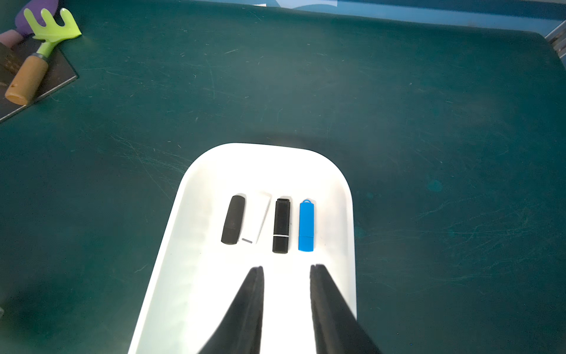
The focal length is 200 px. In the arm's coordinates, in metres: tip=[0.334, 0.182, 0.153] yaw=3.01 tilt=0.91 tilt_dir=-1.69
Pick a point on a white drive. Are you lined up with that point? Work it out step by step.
White drive: at (256, 219)
Spot straight below the gripper: (283, 277)
Gap right in the image ~ -0.034 m
Gap up in the image ~ 0.059 m
Image right, in the arm's axes = (cos(yaw), sin(yaw)) = (cos(3.01), sin(3.01)) = (-0.991, 0.131)
Image up, in the arm's axes = (-sin(yaw), cos(yaw)) = (-0.131, -0.991)
Move = gap right * image right + gap up * image up = -0.034 * (-0.991, 0.131) + 0.059 * (-0.131, -0.991) = (0.026, -0.063) m
Goal = tip + move = (0.334, 0.182) + (0.026, -0.063) = (0.360, 0.119) m
Length of the move = sqrt(0.026**2 + (-0.063)**2) = 0.068 m
Lined up (within 0.02 m)? 0.068 >= 0.02, so no
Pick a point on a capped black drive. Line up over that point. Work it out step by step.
Capped black drive: at (281, 225)
Spot straight below the gripper: (283, 277)
Gap right in the image ~ -0.003 m
Gap up in the image ~ 0.052 m
Image right, in the arm's axes = (cos(yaw), sin(yaw)) = (cos(3.01), sin(3.01)) = (-0.991, 0.131)
Image up, in the arm's axes = (-sin(yaw), cos(yaw)) = (-0.131, -0.991)
Move = gap right * image right + gap up * image up = -0.003 * (-0.991, 0.131) + 0.052 * (-0.131, -0.991) = (-0.004, -0.052) m
Goal = tip + move = (0.334, 0.182) + (-0.004, -0.052) = (0.330, 0.130) m
Length of the move = sqrt((-0.004)**2 + (-0.052)**2) = 0.052 m
Lined up to begin with (within 0.02 m)? 0.052 >= 0.02, so no
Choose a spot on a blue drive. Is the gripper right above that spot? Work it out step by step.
Blue drive: at (306, 225)
Spot straight below the gripper: (283, 277)
Gap right in the image ~ 0.027 m
Gap up in the image ~ 0.052 m
Image right, in the arm's axes = (cos(yaw), sin(yaw)) = (cos(3.01), sin(3.01)) = (-0.991, 0.131)
Image up, in the arm's axes = (-sin(yaw), cos(yaw)) = (-0.131, -0.991)
Move = gap right * image right + gap up * image up = 0.027 * (-0.991, 0.131) + 0.052 * (-0.131, -0.991) = (-0.034, -0.048) m
Goal = tip + move = (0.334, 0.182) + (-0.034, -0.048) = (0.300, 0.134) m
Length of the move = sqrt((-0.034)**2 + (-0.048)**2) = 0.059 m
Lined up (within 0.02 m)? 0.059 >= 0.02, so no
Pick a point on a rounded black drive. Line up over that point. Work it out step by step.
Rounded black drive: at (233, 219)
Spot straight below the gripper: (283, 277)
Gap right in the image ~ -0.060 m
Gap up in the image ~ 0.057 m
Image right, in the arm's axes = (cos(yaw), sin(yaw)) = (cos(3.01), sin(3.01)) = (-0.991, 0.131)
Image up, in the arm's axes = (-sin(yaw), cos(yaw)) = (-0.131, -0.991)
Move = gap right * image right + gap up * image up = -0.060 * (-0.991, 0.131) + 0.057 * (-0.131, -0.991) = (0.052, -0.064) m
Goal = tip + move = (0.334, 0.182) + (0.052, -0.064) = (0.386, 0.118) m
Length of the move = sqrt(0.052**2 + (-0.064)**2) = 0.082 m
Lined up to begin with (within 0.02 m)? 0.082 >= 0.02, so no
